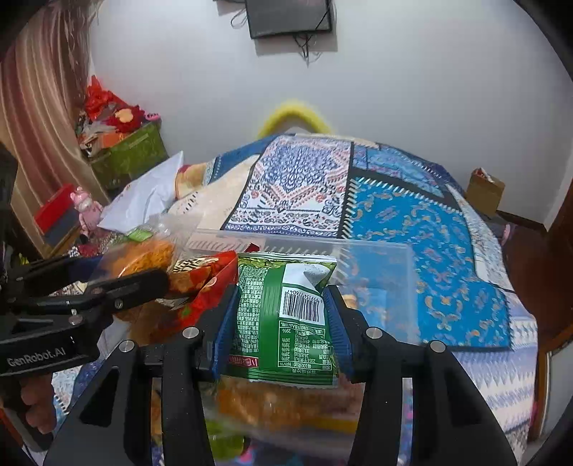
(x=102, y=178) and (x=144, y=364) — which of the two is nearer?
(x=144, y=364)

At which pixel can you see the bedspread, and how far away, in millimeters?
(422, 229), 278 millimeters

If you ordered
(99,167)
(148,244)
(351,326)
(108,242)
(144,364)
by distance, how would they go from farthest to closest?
(99,167) → (108,242) → (148,244) → (351,326) → (144,364)

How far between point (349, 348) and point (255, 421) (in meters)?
0.089

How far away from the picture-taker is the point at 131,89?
3.593ft

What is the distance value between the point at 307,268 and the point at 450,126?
126.6 centimetres

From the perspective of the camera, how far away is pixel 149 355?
6.4cm

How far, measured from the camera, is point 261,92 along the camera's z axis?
101.5 cm

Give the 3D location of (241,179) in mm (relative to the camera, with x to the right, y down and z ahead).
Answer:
(-69, -104, 382)

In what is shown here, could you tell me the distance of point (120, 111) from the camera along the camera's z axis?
1.047 meters

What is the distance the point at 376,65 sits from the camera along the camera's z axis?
2.417 ft

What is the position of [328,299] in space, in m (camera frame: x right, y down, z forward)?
(0.023, 0.030, 0.103)

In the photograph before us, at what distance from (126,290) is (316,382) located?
102 mm

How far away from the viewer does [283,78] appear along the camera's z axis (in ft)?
3.049

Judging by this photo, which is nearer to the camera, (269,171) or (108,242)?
(269,171)

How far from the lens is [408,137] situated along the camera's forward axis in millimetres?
944

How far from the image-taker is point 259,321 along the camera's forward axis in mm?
93

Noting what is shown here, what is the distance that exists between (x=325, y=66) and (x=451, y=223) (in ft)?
3.211
